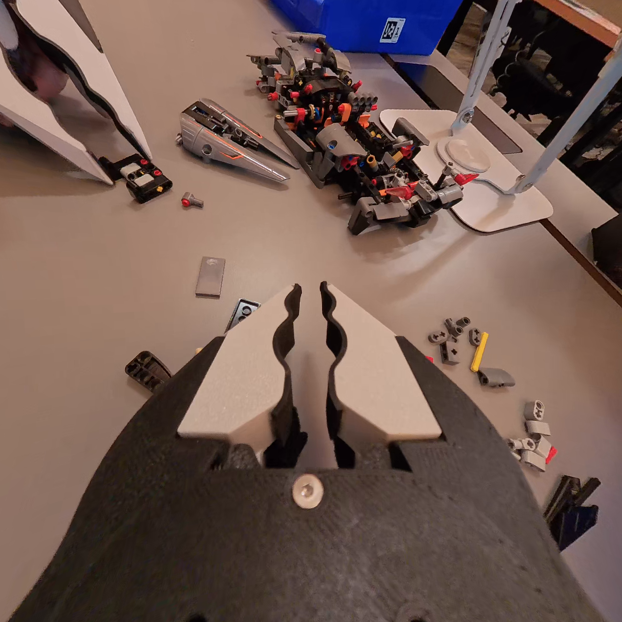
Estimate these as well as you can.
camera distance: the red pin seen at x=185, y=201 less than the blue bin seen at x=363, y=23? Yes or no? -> yes
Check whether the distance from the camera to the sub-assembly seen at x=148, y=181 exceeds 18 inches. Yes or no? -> no
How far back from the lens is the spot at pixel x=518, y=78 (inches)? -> 56.6
